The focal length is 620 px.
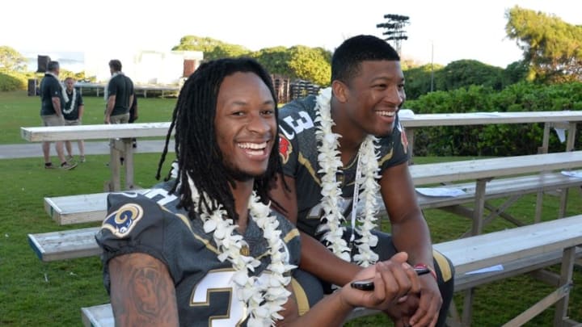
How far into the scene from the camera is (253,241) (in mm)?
1988

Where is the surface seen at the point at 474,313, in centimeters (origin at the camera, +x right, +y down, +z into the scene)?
(129, 106, 437)

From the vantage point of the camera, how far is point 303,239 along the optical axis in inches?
100

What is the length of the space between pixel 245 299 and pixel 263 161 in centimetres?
42

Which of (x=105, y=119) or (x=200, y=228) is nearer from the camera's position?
(x=200, y=228)

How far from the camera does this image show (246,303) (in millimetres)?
1876

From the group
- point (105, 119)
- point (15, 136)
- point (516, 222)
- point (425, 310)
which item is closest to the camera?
point (425, 310)

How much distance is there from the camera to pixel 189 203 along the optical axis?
5.99ft

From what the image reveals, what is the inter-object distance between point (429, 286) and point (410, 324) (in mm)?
155

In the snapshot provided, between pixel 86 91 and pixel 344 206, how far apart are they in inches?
1359

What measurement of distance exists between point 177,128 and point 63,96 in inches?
327

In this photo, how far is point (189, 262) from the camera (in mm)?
1702

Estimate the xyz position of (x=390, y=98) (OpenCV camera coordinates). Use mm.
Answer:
(448, -293, 2807)

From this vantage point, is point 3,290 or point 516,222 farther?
point 516,222

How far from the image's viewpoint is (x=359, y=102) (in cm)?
286

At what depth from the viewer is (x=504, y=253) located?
125 inches

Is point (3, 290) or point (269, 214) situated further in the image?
point (3, 290)

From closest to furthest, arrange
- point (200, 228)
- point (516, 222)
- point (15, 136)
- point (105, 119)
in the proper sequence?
point (200, 228), point (516, 222), point (105, 119), point (15, 136)

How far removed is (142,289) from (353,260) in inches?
56.1

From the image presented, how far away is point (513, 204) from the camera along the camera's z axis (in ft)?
25.0

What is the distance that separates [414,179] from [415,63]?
90.0 ft

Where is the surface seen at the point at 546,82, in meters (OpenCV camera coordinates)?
(7.76, -2.45, 18.80)

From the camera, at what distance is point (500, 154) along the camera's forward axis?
11148 millimetres
